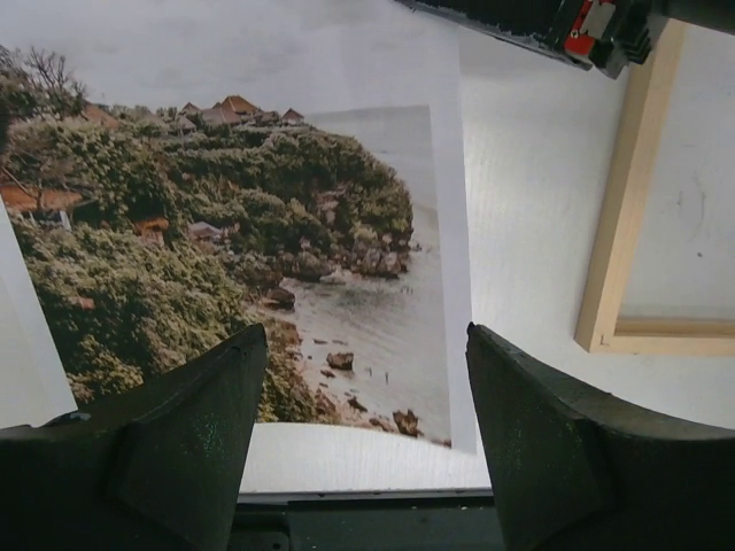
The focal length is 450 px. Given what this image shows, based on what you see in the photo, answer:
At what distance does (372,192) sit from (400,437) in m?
0.183

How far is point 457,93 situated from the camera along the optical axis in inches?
10.48

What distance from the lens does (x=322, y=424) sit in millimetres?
331

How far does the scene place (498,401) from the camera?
0.115 metres

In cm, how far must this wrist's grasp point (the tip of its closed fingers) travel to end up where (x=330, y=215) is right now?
14.8

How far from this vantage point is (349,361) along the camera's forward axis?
31.6 centimetres

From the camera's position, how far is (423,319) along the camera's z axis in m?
0.309

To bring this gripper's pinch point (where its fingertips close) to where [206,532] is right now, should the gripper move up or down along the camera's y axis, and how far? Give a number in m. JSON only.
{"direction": "down", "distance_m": 0.037}

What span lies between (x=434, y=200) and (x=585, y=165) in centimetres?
9.8

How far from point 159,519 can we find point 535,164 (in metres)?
0.273

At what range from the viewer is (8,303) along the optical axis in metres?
0.291

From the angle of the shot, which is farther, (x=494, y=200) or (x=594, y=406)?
(x=494, y=200)

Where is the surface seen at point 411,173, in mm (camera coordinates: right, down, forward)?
(26, -67, 279)

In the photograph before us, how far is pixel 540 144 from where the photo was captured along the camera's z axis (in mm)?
278

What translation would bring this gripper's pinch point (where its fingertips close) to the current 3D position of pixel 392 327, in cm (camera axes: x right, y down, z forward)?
(1.7, 1.4, 16.0)

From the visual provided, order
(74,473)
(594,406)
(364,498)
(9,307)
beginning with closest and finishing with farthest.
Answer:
1. (74,473)
2. (594,406)
3. (9,307)
4. (364,498)

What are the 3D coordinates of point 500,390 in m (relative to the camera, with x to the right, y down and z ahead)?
(0.033, 0.027, 0.114)

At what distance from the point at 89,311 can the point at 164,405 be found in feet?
0.850

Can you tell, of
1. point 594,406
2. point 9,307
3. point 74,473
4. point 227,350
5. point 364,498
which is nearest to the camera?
point 74,473

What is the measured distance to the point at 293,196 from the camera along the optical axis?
0.278 m

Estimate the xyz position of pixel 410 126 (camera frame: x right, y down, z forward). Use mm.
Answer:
(24, -94, 271)

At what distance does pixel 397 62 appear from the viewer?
0.259 metres

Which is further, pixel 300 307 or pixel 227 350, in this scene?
pixel 300 307

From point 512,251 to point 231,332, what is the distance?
19.6cm

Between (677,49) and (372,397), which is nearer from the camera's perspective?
(677,49)

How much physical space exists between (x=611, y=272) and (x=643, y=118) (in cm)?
9.4

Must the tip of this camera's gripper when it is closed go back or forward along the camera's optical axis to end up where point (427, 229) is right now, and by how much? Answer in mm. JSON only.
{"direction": "forward", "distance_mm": 141}
